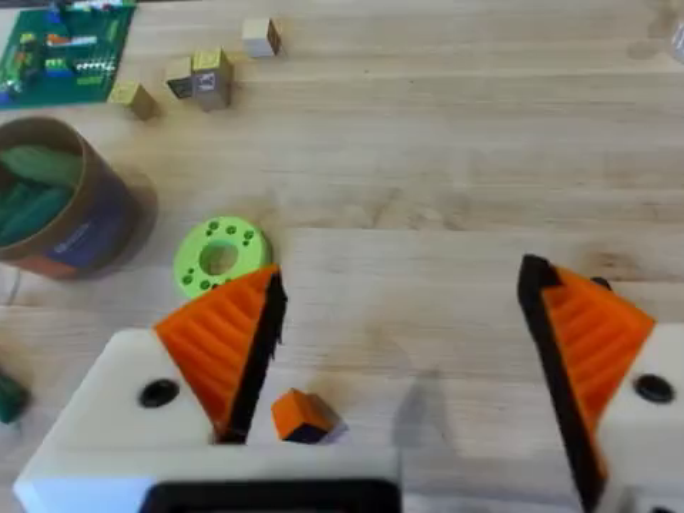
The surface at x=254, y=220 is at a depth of 54.5 centimeters.
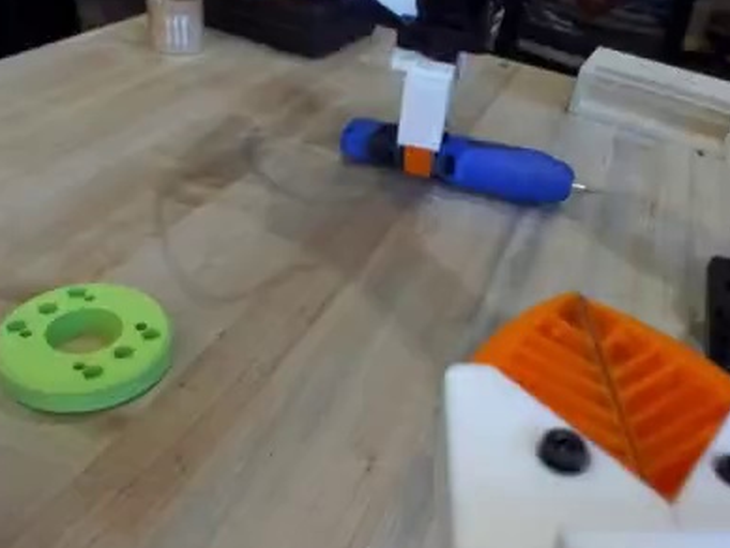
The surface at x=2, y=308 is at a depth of 43.0 centimeters.
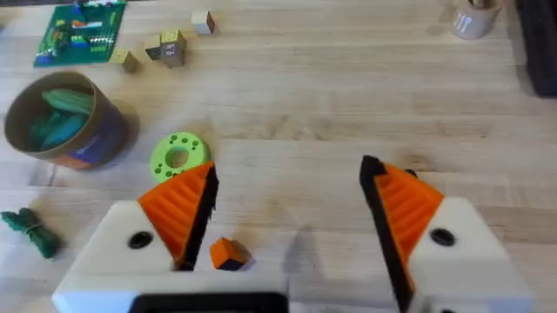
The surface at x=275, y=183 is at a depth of 48.4 centimeters.
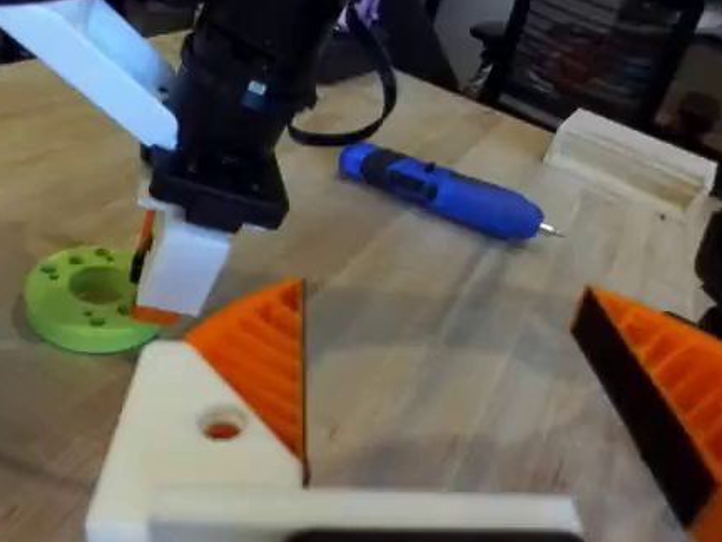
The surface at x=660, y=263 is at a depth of 68.6 centimeters.
